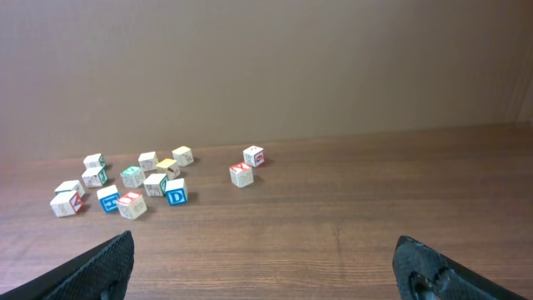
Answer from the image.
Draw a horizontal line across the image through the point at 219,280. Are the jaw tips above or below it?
In the image, the jaw tips are above the point at 219,280.

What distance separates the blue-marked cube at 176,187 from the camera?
Approximately 0.437 m.

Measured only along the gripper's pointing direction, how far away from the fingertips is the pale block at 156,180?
Roughly 0.327 m ahead of the tips.

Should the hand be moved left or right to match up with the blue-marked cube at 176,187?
Left, as far as I can tell.

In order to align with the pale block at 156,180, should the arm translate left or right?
Left, that's it.

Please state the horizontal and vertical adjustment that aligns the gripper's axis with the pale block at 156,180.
Shift 0.188 m left and 0.171 m down.

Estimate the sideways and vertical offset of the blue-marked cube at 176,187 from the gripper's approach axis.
It's 0.143 m left and 0.167 m down.

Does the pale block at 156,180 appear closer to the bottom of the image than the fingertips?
No.

